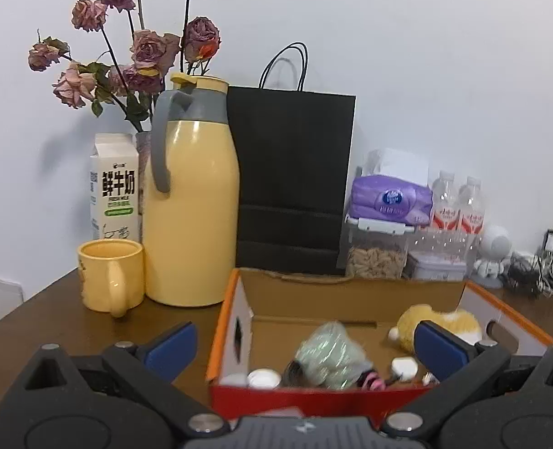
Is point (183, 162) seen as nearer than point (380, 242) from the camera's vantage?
Yes

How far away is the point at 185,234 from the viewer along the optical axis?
1.425ft

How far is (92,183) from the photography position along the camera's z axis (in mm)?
515

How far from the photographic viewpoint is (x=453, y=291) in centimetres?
43.3

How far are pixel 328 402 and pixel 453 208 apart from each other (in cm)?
56.7

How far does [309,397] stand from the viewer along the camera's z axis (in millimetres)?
197

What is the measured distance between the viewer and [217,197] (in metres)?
0.446

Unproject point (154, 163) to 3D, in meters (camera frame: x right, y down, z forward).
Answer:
(-0.148, -0.074, 0.388)

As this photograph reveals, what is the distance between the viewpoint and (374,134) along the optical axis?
650 mm

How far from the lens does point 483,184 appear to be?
0.657 meters

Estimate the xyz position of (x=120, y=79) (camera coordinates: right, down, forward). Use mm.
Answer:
(-285, -261, 531)

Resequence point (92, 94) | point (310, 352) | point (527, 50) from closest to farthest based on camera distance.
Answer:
point (310, 352), point (92, 94), point (527, 50)

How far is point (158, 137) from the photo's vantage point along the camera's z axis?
1.231 ft

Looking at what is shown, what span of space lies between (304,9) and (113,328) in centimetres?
66.7

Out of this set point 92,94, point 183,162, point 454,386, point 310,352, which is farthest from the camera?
point 92,94

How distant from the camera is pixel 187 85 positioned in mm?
422

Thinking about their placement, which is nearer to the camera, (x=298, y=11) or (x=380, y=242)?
(x=380, y=242)

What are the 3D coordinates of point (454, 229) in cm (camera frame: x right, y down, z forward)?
(36.1, 0.7, 62.6)

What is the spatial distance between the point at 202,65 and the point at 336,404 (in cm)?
49.0

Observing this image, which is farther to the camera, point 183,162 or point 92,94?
point 92,94

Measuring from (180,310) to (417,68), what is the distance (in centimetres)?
63.7

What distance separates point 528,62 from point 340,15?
477 mm

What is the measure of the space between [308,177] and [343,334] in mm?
321
